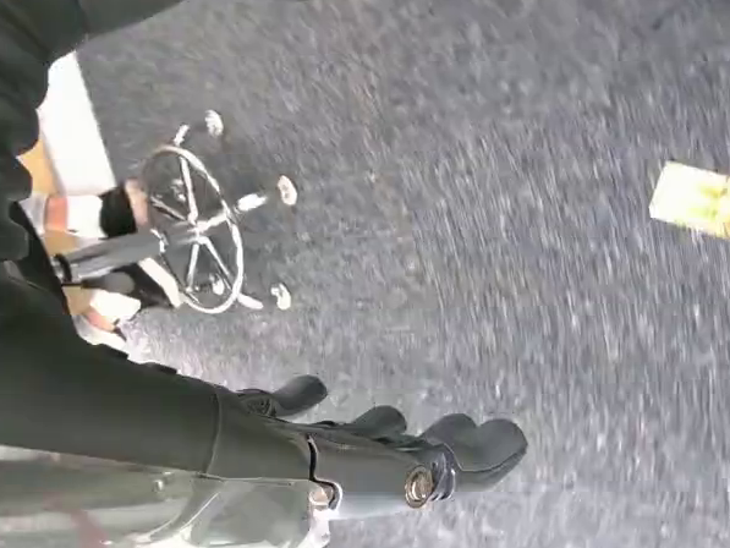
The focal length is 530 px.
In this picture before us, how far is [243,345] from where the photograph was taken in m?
1.207

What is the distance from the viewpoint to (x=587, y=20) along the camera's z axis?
0.538 m

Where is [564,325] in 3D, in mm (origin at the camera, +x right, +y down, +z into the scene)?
(258, 67, 674)

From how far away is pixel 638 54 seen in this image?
20.38 inches

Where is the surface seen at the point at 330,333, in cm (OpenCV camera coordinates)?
(-6.3, 11.2, 99.9)

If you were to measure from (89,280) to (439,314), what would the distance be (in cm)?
62.9

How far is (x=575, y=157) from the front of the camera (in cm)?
59.3

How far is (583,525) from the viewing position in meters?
0.755

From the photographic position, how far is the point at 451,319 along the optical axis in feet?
2.591

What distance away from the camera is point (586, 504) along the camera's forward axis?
742 mm

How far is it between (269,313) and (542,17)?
758mm

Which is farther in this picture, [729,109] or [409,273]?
[409,273]

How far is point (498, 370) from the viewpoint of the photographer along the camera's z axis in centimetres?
76.6

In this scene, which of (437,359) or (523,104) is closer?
(523,104)

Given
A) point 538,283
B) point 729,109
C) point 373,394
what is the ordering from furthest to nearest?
point 373,394 → point 538,283 → point 729,109

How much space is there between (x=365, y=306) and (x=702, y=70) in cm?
58.6

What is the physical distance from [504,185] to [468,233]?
8.8 cm

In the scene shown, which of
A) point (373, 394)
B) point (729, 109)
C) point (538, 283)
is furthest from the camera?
point (373, 394)

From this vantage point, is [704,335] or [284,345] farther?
[284,345]

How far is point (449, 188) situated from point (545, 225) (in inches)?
5.72

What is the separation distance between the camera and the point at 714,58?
0.480 meters

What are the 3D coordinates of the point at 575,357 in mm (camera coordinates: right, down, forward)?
(275, 110, 678)

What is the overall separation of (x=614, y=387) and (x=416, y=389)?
13.08 inches
